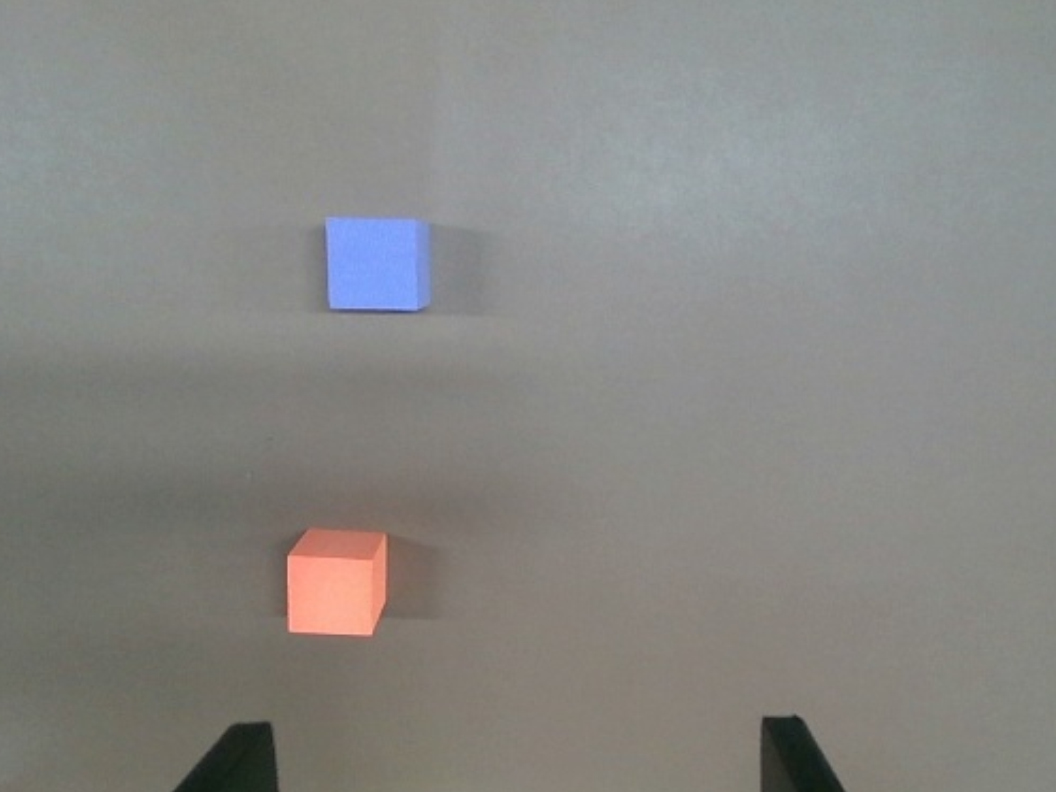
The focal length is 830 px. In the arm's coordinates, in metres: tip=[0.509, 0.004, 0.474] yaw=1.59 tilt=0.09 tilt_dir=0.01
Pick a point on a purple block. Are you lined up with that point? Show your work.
Purple block: pixel (377, 265)
Spot straight below the gripper: (553, 381)
Error right in the image ≈ -0.115 m
Error up in the image ≈ 0.090 m
Image right, in the arm's axes = (cos(yaw), sin(yaw)) = (cos(1.59), sin(1.59)) = (-0.019, 1.000)
Image up, in the arm's axes = (-sin(yaw), cos(yaw)) = (-1.000, -0.019)
Move = error right * image right + error up * image up = -0.115 * (-0.019, 1.000) + 0.090 * (-1.000, -0.019) = (-0.088, -0.117) m
Goal = tip + move = (0.509, 0.004) + (-0.088, -0.117) = (0.421, -0.113) m
Distance to move = sqrt((-0.088)^2 + (-0.117)^2) = 0.146 m
Lined up (within 0.02 m)? 0.146 >= 0.02, so no
